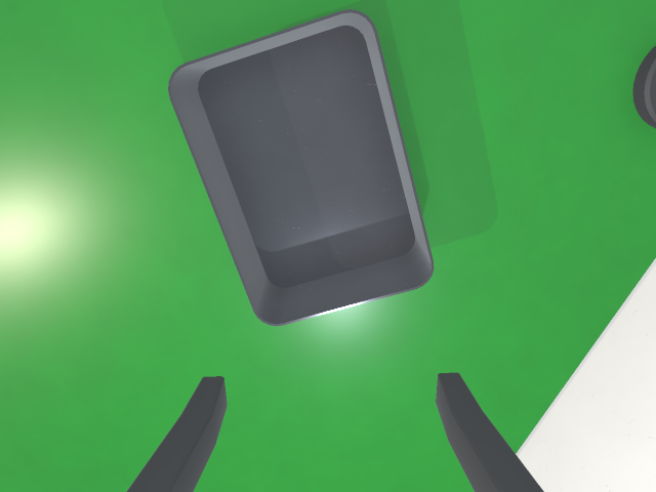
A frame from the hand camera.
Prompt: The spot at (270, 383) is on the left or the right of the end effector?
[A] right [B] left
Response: [B]

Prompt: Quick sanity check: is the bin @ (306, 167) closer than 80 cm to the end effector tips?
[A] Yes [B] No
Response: [A]

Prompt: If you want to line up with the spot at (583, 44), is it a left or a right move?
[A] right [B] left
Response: [A]

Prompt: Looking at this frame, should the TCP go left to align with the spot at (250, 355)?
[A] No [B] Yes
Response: [B]

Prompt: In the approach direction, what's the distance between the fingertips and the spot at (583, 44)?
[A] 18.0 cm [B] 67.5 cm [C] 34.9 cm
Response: [C]

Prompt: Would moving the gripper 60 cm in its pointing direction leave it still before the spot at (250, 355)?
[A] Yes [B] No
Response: [B]

